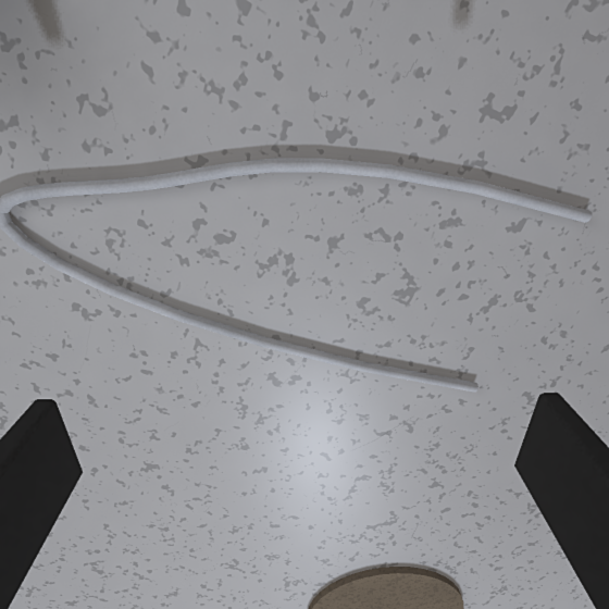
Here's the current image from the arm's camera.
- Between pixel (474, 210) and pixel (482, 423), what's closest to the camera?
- Pixel (474, 210).
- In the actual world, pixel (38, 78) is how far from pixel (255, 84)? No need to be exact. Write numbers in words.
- Sixty-three millimetres.
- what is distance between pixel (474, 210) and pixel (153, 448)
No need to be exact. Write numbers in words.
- One hundred seventy-two millimetres.
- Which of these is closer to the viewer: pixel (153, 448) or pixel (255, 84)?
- Pixel (255, 84).
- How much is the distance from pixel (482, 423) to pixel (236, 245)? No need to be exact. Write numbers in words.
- One hundred forty-two millimetres.
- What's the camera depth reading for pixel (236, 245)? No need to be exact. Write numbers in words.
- One hundred forty-eight millimetres.
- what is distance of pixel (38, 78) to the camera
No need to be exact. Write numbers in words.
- One hundred twenty-one millimetres.
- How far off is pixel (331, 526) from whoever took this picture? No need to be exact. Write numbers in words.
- Two hundred twenty-seven millimetres.
